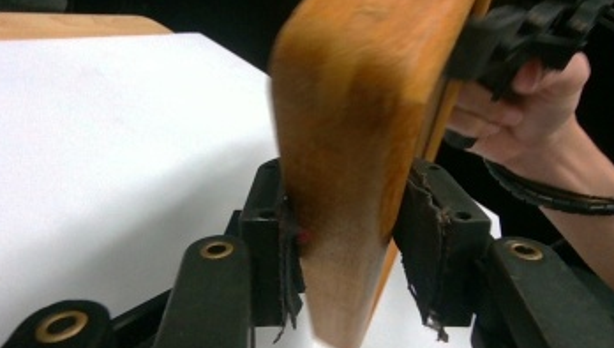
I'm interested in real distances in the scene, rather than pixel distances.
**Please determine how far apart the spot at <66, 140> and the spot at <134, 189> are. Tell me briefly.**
Approximately 62 mm.

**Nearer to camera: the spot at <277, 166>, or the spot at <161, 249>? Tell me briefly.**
The spot at <277, 166> sits closer.

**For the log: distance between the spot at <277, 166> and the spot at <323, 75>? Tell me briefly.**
The distance is about 41 mm.

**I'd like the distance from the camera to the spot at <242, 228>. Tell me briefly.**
The spot at <242, 228> sits about 76 mm away.

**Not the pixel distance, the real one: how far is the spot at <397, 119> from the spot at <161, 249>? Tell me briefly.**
198 mm

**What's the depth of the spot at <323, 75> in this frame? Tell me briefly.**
About 64 mm from the camera.

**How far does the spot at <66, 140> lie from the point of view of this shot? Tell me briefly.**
The camera is 264 mm from the spot at <66, 140>.

